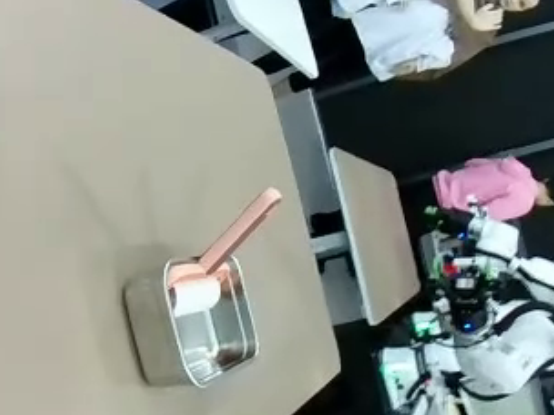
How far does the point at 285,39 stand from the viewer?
1530mm

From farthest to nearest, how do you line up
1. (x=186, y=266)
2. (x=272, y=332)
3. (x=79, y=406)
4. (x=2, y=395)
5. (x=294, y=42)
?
(x=294, y=42)
(x=272, y=332)
(x=186, y=266)
(x=79, y=406)
(x=2, y=395)

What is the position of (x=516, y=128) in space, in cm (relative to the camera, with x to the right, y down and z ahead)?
(136.2, -46.5, 359.7)

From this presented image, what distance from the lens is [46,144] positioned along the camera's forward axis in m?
0.570

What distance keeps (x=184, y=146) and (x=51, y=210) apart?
303mm

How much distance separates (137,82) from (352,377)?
157.1cm

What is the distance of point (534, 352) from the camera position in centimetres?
120.2

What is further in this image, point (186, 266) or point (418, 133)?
point (418, 133)

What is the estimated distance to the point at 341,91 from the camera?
3.930 m

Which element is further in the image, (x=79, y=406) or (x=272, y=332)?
(x=272, y=332)

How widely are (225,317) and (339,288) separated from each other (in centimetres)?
181.5

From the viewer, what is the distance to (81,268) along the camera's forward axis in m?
0.571

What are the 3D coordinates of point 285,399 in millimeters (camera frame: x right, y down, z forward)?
(12, 273, 915)

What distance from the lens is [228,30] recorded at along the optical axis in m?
1.342

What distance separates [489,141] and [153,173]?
127.04 inches

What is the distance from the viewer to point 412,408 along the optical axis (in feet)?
7.356

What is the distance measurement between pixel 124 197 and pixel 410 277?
2367 millimetres

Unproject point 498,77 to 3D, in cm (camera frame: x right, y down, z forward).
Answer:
(126.4, -75.8, 360.9)

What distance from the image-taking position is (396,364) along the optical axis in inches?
83.49

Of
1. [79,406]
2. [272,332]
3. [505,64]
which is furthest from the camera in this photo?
[505,64]

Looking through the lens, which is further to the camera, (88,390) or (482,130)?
(482,130)

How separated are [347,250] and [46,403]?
6.015 ft

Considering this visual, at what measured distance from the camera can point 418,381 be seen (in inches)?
85.52
